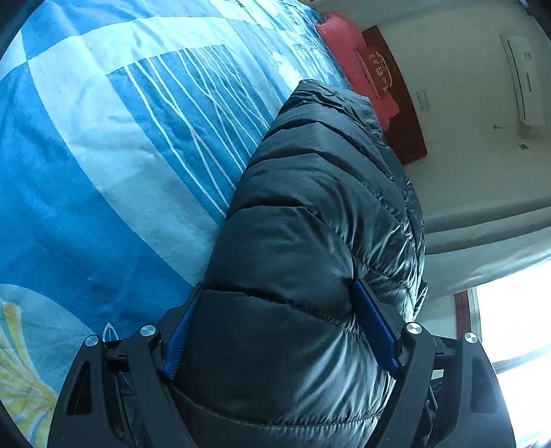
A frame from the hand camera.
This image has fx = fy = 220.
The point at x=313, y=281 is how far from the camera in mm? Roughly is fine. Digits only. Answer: 93
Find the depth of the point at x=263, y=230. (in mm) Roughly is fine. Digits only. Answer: 103
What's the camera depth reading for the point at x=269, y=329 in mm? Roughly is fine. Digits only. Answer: 79
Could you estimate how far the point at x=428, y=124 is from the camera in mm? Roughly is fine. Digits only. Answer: 1323
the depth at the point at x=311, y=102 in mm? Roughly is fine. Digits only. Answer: 181
